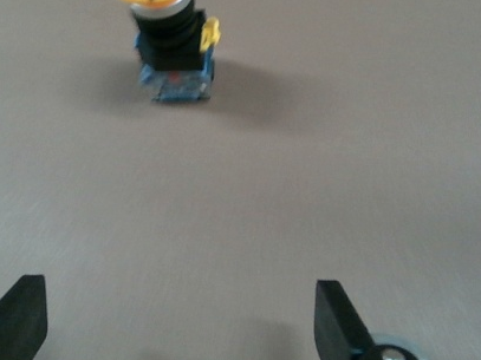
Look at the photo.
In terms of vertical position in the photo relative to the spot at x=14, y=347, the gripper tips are further up.
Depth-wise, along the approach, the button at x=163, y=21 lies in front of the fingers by 3.6 cm.
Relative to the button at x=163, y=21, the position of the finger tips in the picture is lower.
